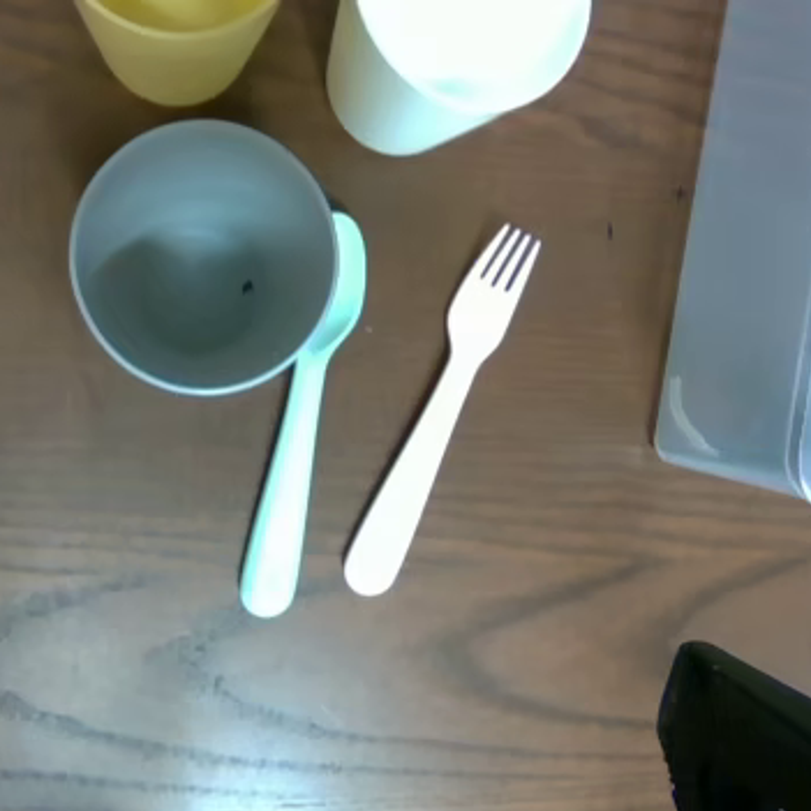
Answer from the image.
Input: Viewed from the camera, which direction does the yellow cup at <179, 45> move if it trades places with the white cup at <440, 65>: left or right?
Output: right
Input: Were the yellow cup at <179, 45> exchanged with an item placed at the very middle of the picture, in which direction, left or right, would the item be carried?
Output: left
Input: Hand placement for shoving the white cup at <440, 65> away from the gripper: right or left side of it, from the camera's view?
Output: left
